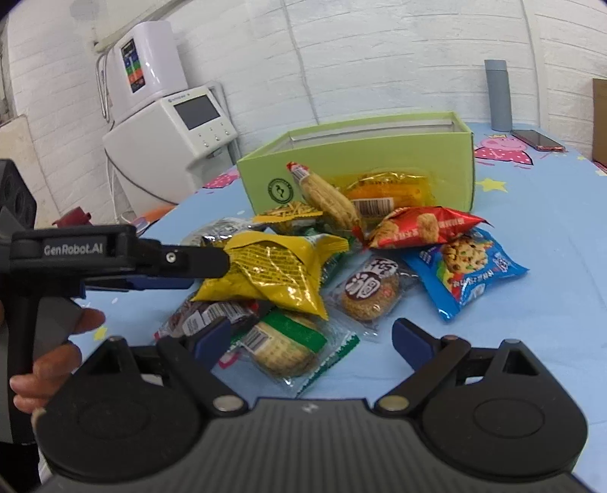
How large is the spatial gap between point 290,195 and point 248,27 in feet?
2.367

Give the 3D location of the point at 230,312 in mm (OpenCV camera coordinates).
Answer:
(-62, 45, 202)

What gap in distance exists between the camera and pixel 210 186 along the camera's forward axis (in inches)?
25.55

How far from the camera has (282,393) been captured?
16.6 cm

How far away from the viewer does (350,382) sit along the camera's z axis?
16.3 cm

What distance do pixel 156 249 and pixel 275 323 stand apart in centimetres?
9.9

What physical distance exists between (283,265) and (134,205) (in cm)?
102.6

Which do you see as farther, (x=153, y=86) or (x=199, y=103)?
(x=199, y=103)

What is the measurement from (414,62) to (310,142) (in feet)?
1.472

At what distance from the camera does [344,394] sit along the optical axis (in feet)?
0.512

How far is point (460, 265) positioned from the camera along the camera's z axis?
0.604 feet

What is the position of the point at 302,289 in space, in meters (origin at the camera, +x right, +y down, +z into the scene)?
(-0.007, 0.025, 0.187)

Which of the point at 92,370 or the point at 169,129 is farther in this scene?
the point at 169,129

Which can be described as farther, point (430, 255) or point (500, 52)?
point (500, 52)

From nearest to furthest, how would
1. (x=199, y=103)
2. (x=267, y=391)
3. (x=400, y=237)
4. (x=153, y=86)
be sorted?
(x=267, y=391) → (x=400, y=237) → (x=153, y=86) → (x=199, y=103)

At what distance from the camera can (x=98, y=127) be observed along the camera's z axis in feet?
2.687

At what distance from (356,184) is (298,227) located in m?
0.070

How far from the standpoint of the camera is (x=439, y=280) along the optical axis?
0.634 feet

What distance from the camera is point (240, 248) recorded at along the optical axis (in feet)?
0.685

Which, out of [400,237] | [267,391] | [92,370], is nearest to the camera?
[92,370]

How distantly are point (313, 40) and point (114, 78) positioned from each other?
671 mm

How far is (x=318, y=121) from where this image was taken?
799 mm

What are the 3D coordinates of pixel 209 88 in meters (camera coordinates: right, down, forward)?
(-0.356, -0.559, 0.803)
